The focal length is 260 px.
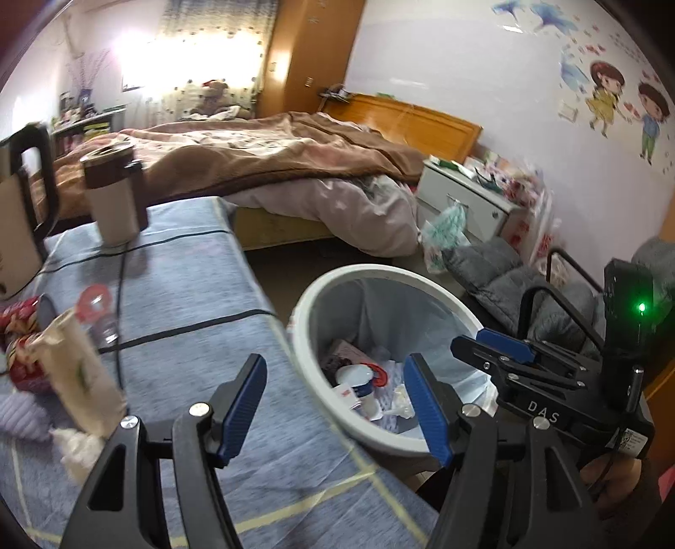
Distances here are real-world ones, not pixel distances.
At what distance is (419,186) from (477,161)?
1.244ft

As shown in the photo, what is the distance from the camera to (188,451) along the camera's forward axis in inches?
2.12

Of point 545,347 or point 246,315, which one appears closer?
point 545,347

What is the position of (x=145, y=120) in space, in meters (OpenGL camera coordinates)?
(-1.855, 1.671, -1.623)

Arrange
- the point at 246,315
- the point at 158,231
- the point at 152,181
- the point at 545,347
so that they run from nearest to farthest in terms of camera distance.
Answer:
the point at 545,347
the point at 246,315
the point at 158,231
the point at 152,181

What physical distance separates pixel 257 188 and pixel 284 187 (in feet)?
0.27

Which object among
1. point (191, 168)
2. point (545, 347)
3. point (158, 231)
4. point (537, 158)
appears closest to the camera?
point (545, 347)

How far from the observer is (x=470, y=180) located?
816 mm

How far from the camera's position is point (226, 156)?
65.7 centimetres

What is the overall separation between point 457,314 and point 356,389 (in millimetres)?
169

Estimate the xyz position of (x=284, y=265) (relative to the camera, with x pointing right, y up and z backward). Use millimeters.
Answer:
(-182, 89, -936)

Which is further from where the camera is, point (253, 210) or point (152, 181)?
point (253, 210)

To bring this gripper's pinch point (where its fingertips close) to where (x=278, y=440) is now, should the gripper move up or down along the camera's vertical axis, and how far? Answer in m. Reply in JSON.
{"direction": "down", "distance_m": 0.070}

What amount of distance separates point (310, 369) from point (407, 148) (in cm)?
128.9

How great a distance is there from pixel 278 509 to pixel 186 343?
0.15m

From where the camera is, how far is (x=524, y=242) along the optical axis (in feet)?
2.86

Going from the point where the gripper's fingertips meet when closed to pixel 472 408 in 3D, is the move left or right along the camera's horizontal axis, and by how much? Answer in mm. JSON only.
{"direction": "right", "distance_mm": 48}

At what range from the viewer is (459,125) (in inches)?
41.56

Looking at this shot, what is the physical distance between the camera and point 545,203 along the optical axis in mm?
765

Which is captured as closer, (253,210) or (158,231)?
(158,231)

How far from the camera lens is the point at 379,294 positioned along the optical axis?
35.5 centimetres

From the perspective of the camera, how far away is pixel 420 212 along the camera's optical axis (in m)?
1.00

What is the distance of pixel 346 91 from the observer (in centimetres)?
166.0

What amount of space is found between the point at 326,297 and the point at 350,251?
0.80 metres

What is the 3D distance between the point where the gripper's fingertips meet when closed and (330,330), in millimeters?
220

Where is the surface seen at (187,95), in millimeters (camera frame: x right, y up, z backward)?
(-1466, 1951, -1727)

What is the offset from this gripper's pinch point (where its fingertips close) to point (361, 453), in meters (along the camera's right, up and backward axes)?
(0.020, -0.085, -0.033)
